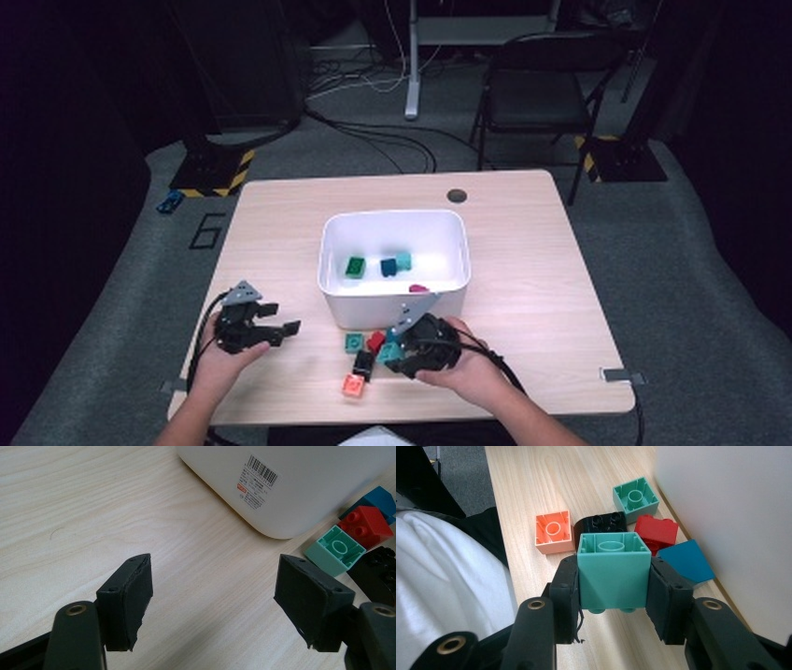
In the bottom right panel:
What is the depth value of the surface at (759, 564)? Reply in plain English.
=> Estimated at 115 mm.
What is the depth value of the teal block located at (614, 569)? Reply in plain English.
=> Estimated at 90 mm.
What is the depth value of the orange block located at (553, 531)? Reply in plain English.
=> Estimated at 184 mm.
What is the depth value of the mint block located at (635, 498)? Reply in plain English.
=> Estimated at 189 mm.
What is the depth value of the red block located at (656, 530)? Reply in plain English.
=> Estimated at 155 mm.
What is the depth value of the black block located at (602, 523)? Reply in plain English.
=> Estimated at 175 mm.
What is the depth value of the surface at (521, 526)? Reply in plain English.
=> Somewhere near 208 mm.
